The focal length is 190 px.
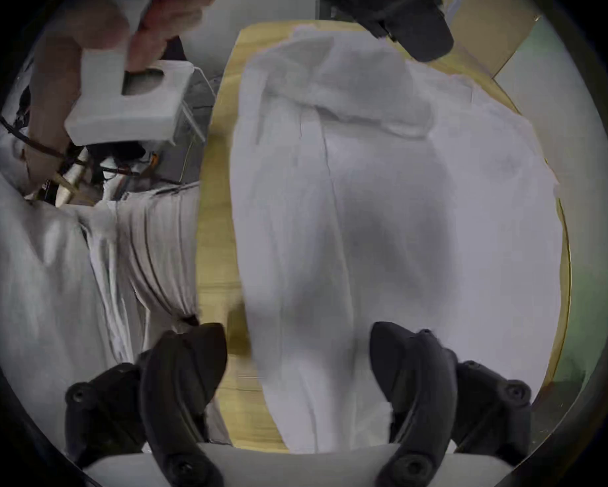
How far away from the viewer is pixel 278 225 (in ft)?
0.40

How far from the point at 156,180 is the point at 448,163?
4.460ft

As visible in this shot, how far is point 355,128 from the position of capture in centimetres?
13.7

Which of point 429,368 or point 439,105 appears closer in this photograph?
point 429,368

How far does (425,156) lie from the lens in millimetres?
135

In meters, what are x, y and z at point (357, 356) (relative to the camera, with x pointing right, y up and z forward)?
(0.037, -0.076, 0.110)

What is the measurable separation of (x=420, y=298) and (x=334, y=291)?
0.215 ft

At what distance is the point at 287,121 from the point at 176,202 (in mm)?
201

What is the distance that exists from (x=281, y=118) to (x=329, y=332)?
0.554ft

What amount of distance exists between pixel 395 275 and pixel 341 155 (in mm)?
96

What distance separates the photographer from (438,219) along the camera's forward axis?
125mm

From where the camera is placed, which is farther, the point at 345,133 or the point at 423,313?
the point at 345,133

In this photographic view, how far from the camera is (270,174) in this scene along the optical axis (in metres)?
0.13

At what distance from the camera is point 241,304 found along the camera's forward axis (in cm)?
11.4

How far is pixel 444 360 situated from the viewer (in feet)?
0.16

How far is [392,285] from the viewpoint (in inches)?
4.58

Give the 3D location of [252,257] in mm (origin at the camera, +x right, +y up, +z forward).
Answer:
(-33, -9, 118)

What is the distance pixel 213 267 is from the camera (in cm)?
11.7

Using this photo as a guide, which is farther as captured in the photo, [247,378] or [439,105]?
[439,105]

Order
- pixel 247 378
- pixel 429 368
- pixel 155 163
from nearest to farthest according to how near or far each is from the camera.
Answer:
pixel 429 368 < pixel 247 378 < pixel 155 163

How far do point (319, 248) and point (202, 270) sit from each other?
0.266ft

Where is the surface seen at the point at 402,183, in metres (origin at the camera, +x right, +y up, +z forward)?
(0.077, 0.047, 0.129)

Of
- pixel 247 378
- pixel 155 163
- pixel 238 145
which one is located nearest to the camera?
pixel 247 378
